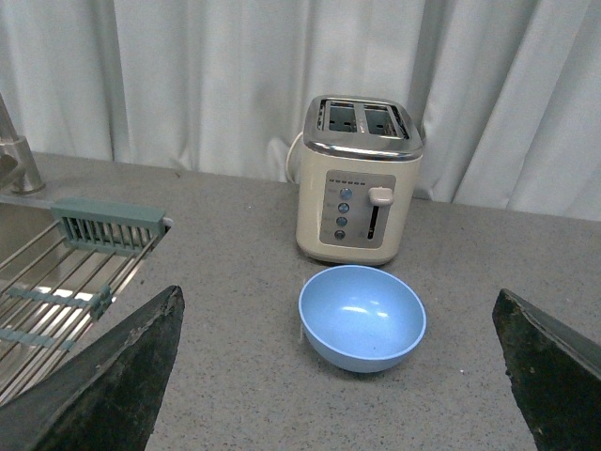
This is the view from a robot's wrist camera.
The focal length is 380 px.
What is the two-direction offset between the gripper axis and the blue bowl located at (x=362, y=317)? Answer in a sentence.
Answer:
To point right at the blue bowl, I need to shift 66 mm right and 253 mm down.
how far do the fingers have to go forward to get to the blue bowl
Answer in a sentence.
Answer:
Depth-wise, along the approach, the blue bowl lies in front of the fingers by 264 mm.
